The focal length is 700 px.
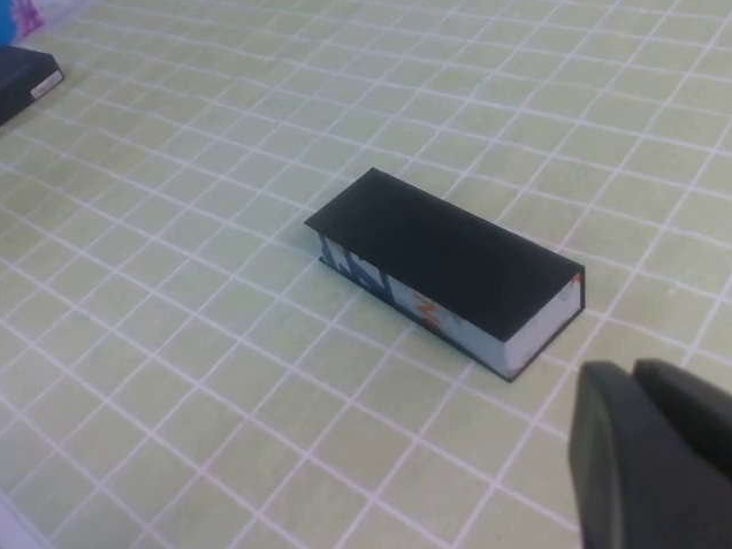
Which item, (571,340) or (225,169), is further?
(225,169)

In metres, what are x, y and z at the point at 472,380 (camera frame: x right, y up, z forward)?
(0.060, -0.059, 0.390)

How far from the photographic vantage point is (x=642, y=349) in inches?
15.29

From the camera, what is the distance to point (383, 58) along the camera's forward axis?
2.140 ft

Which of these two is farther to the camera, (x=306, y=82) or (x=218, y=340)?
(x=306, y=82)

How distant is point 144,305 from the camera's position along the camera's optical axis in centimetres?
49.1

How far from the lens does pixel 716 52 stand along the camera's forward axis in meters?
0.562

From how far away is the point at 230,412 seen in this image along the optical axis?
41.2 centimetres

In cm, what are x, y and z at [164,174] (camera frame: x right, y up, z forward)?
(-17.3, 8.6, 60.1)

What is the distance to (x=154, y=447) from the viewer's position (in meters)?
0.407

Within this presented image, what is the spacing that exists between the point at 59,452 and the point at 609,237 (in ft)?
1.189

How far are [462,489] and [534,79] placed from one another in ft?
1.211

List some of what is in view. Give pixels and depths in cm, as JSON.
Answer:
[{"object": "white label", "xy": [46, 84], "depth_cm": 72.1}]

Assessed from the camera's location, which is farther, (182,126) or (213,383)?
(182,126)

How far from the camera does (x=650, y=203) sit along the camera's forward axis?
46.4 centimetres

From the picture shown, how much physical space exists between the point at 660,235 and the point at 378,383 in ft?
0.667

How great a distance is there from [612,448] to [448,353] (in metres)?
0.313

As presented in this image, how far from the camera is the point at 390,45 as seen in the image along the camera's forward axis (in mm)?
666
